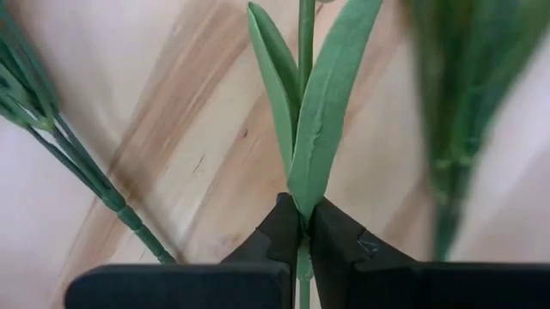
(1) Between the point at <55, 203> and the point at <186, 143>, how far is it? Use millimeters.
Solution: ~71 millimeters.
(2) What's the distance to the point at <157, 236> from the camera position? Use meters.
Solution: ~0.140 meters.
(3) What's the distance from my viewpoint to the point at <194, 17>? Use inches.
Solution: ~4.6 inches.
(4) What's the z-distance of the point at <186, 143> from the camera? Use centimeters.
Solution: ~13.0 centimeters.
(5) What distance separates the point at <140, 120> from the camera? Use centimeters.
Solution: ~12.6 centimeters.
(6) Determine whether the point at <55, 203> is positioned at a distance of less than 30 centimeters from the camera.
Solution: Yep.
